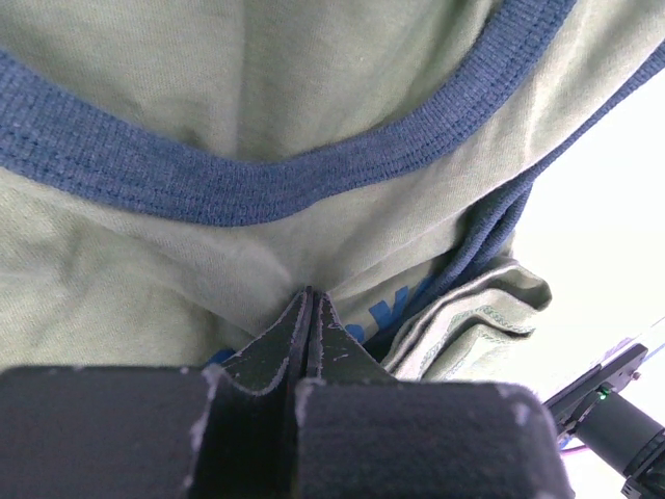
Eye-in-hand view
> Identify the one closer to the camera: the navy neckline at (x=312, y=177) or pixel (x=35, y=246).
pixel (x=35, y=246)
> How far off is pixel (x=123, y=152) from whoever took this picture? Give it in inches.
3.6
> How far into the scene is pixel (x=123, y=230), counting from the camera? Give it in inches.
4.0
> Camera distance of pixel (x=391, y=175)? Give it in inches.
5.0
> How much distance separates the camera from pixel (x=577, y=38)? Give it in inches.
4.9
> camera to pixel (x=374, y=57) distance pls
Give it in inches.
4.3
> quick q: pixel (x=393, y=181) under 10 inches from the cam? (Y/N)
Y
